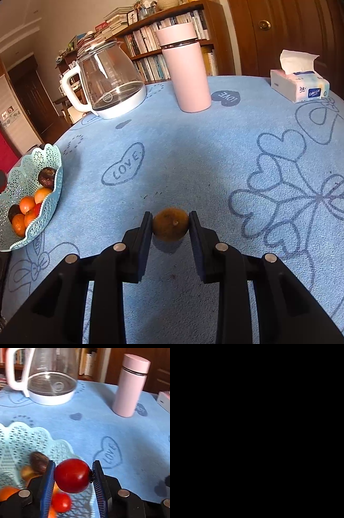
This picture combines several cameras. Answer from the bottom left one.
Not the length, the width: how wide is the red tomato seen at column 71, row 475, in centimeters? 2.8 cm
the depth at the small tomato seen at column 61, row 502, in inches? 6.5 in
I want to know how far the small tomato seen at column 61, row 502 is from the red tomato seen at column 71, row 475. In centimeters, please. 8.4 cm
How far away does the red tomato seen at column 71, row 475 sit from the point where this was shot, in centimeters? 10.5 cm
